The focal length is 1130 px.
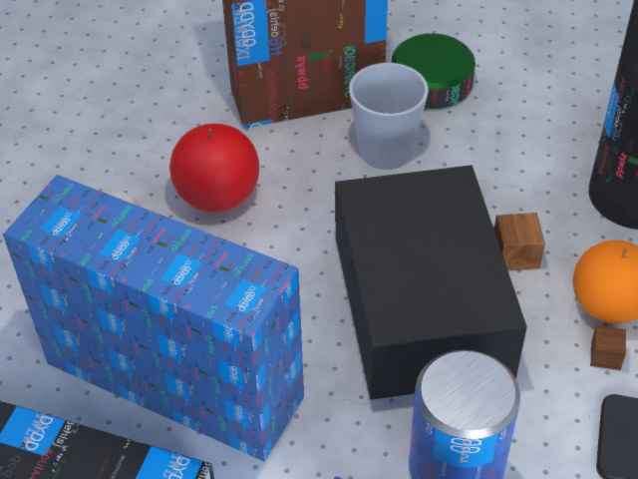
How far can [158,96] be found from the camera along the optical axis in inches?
45.69

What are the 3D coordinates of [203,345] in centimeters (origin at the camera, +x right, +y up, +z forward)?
(-8.1, -7.5, 79.4)

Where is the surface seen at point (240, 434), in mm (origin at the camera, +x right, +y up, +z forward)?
(-60, -150, 867)

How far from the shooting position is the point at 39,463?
84.7cm

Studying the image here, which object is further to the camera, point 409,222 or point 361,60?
point 361,60

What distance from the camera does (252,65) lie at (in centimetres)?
106.9

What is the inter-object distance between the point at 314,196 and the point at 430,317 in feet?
0.763

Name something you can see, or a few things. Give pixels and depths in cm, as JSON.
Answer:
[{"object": "cube", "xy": [608, 347], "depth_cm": 91.8}, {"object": "can", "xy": [439, 67], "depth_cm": 113.1}]

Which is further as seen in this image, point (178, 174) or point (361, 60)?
point (361, 60)

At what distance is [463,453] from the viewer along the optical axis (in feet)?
2.584

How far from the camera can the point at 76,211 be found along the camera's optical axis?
2.727 ft

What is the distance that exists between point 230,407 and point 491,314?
21.5 cm

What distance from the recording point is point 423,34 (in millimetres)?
1165

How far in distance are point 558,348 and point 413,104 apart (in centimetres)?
27.9

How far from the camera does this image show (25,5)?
4.141 feet

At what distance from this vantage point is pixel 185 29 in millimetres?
1231

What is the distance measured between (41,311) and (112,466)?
0.439 feet

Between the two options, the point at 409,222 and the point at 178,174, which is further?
the point at 178,174
